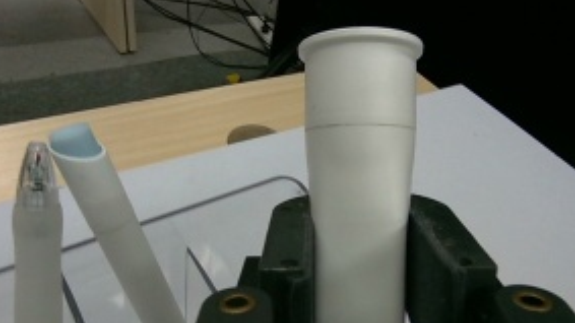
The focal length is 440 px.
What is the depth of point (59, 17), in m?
1.621
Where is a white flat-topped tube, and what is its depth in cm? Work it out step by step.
Pixel: (82, 161)
Edge pixels: (103, 247), (138, 228)
Size in the image = √((138 - 103)² + (247 - 228)²) = 40 px
Real size ≈ 1.1 cm
Distance from the camera = focal length × real size / size in the image = 440 × 1.1 / 40 = 12.1 cm
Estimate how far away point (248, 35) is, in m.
1.808
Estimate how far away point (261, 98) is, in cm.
41.9
